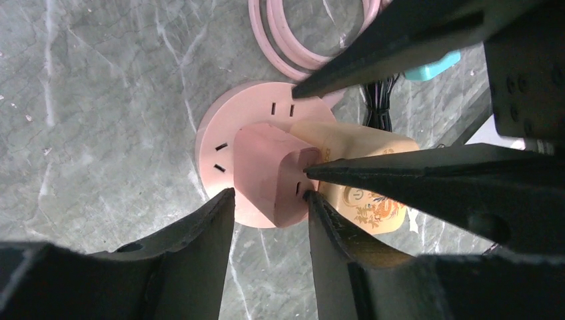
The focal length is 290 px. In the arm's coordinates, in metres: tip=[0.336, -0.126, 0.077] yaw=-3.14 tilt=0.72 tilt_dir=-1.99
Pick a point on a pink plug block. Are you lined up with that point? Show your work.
Pink plug block: pixel (273, 156)
Where the gripper would land if lowered straight down: (269, 195)
Offset right in the image: about -0.002 m
Offset up in the image: about 0.023 m
Image right, in the arm's axes = (cos(yaw), sin(yaw)) = (cos(-3.14), sin(-3.14)) = (-1.000, -0.002)
Image up, in the arm's axes = (-sin(yaw), cos(yaw)) = (0.002, -1.000)
Move = offset right * image right + offset up * image up = -0.002 * (-1.000, -0.002) + 0.023 * (0.002, -1.000) = (0.002, -0.023) m
New position = tip + move = (0.336, -0.126) + (0.002, -0.023) = (0.338, -0.149) m
Distance to move = sqrt(0.002^2 + (-0.023)^2) = 0.023 m
Lined up (within 0.02 m)? 0.023 >= 0.02, so no
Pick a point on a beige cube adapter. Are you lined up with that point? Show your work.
Beige cube adapter: pixel (344, 140)
Where the gripper would land if lowered straight down: (269, 195)
Offset right in the image: about 0.032 m
Offset up in the image: about 0.030 m
Image right, in the arm's axes = (cos(yaw), sin(yaw)) = (cos(-3.14), sin(-3.14)) = (-1.000, -0.002)
Image up, in the arm's axes = (-sin(yaw), cos(yaw)) = (0.002, -1.000)
Move = offset right * image right + offset up * image up = 0.032 * (-1.000, -0.002) + 0.030 * (0.002, -1.000) = (-0.032, -0.030) m
New position = tip + move = (0.336, -0.126) + (-0.032, -0.030) = (0.304, -0.156) m
Distance to move = sqrt((-0.032)^2 + (-0.030)^2) = 0.044 m
Lined up (within 0.02 m)? 0.044 >= 0.02, so no
